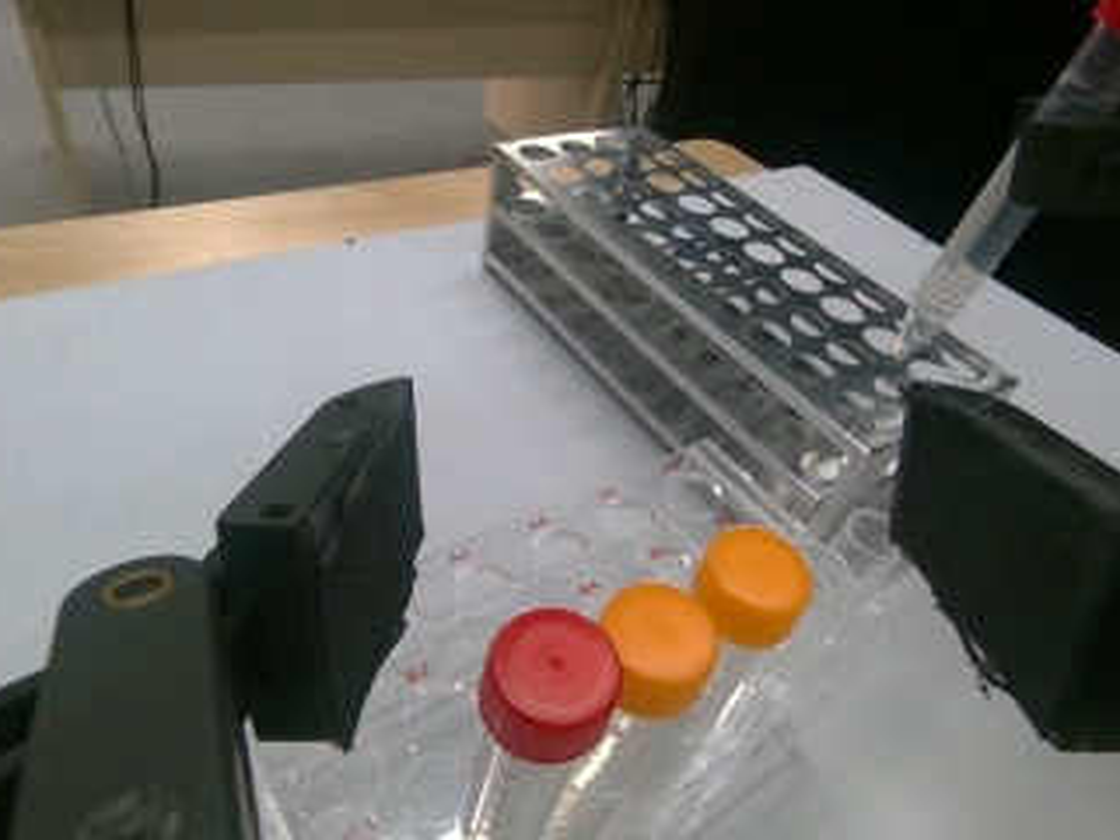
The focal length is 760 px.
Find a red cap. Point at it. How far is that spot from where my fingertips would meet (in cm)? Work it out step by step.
Where the fingertips would meet: pixel (649, 433), depth ≈ 11.2 cm
Red cap: pixel (551, 673), depth ≈ 11.2 cm
Forward = object depth − fingertip depth = 11.2 − 11.2 = 0.0 cm
Right of the fingertips ≈ -1.4 cm
Down from the fingertips ≈ 3.5 cm
Total distance = √(forward² + right² + down²) = √(0.0² + (-1.4)² + 3.5²) = 3.8 cm
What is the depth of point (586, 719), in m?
0.108
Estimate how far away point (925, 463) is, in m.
0.098
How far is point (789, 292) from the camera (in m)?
0.319
